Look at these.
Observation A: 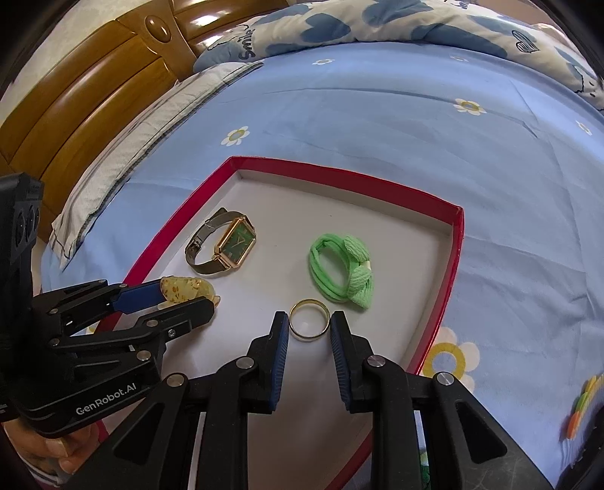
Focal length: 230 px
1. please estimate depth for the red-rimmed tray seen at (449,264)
Roughly 4.4 inches.
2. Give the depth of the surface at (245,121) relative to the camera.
Around 11.9 inches.
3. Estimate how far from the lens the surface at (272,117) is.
Roughly 11.1 inches from the viewpoint.
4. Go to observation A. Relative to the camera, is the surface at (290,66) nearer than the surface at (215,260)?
No.
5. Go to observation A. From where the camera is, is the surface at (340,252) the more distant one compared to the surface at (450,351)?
Yes.
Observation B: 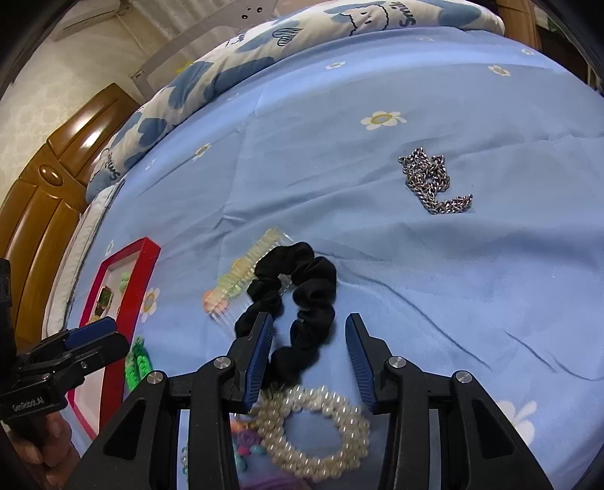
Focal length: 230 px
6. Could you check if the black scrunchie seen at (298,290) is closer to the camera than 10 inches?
Yes.
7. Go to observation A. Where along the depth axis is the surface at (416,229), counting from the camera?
The surface at (416,229) sits about 5.7 inches away.
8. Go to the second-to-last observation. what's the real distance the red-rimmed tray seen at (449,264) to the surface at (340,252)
Best guess: 2.6 inches.
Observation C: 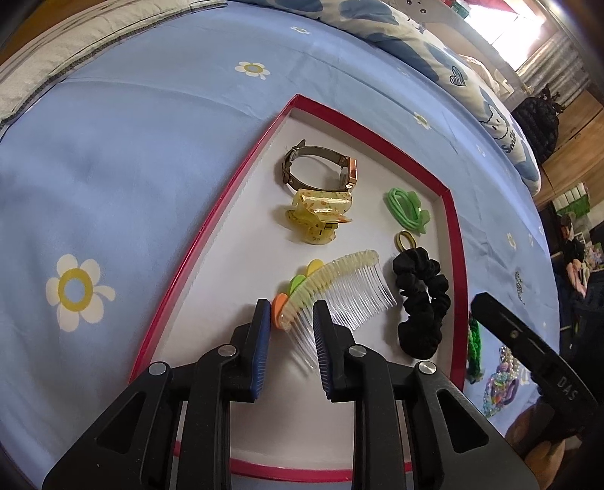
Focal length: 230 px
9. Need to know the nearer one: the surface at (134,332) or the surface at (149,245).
The surface at (134,332), I think.
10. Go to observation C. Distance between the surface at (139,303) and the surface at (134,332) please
Estimated: 0.7 inches.
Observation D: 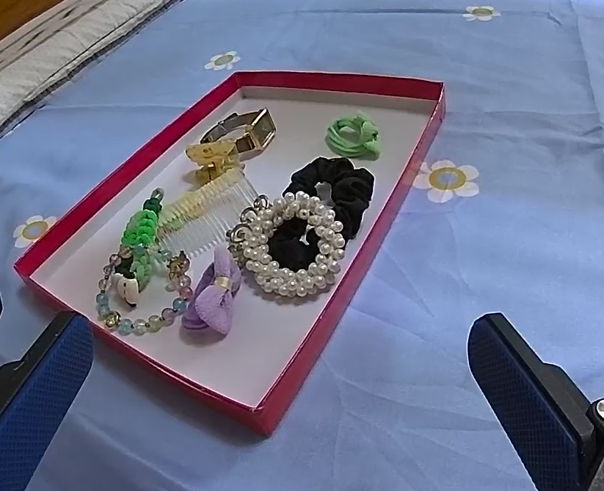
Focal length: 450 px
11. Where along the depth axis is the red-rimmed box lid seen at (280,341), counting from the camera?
Roughly 9.1 inches.
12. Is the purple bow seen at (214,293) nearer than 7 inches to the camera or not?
No.
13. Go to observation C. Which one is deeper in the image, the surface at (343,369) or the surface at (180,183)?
the surface at (180,183)
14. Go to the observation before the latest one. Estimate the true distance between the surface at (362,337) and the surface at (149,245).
5.8 inches or so.
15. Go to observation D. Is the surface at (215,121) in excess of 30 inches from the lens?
No.
